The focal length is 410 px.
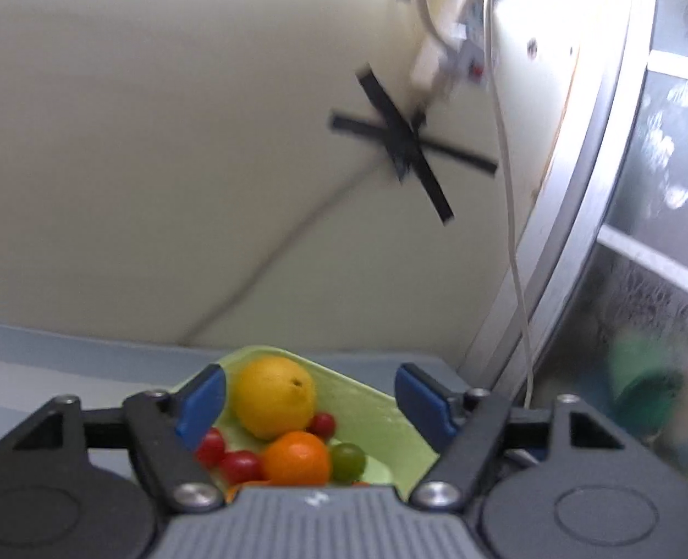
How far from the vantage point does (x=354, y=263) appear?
0.452m

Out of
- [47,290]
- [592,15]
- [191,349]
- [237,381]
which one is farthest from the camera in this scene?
[592,15]

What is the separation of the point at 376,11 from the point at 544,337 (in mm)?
481

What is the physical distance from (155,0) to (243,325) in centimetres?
33.5

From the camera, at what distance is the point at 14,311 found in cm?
30.4

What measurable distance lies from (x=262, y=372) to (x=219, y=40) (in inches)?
10.93

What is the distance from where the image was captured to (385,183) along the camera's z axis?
0.428 m

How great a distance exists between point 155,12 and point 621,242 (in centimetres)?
59.9

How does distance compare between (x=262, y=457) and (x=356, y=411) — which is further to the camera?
(x=356, y=411)

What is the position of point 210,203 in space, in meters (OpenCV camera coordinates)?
(-0.122, -0.070, 0.358)

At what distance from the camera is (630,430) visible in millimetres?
425

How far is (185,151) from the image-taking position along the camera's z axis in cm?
32.8

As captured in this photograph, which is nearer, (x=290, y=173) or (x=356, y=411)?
(x=356, y=411)

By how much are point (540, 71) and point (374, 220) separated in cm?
31.8

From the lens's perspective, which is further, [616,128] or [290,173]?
[616,128]

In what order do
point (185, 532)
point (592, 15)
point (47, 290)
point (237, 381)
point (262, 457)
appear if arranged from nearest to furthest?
1. point (185, 532)
2. point (262, 457)
3. point (237, 381)
4. point (47, 290)
5. point (592, 15)

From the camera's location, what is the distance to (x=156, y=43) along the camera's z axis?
0.901 feet

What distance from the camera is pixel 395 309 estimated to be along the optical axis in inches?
19.99

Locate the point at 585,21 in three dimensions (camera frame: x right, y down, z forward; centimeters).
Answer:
(37.6, -38.7, 44.8)

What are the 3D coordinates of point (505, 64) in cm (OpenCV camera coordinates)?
(20.2, -26.3, 42.5)

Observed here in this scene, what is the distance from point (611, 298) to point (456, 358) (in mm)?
255

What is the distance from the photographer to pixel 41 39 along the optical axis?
0.739ft

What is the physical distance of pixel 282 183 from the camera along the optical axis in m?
0.380
